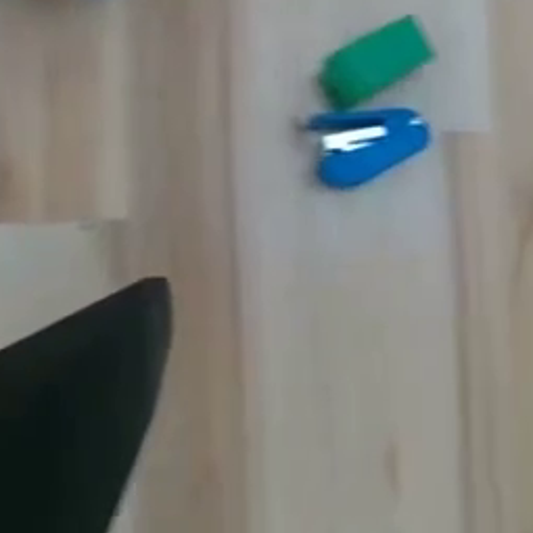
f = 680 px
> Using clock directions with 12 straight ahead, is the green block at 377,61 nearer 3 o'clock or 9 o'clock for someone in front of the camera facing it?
9 o'clock.
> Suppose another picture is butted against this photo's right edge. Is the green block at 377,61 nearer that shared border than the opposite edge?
Yes.
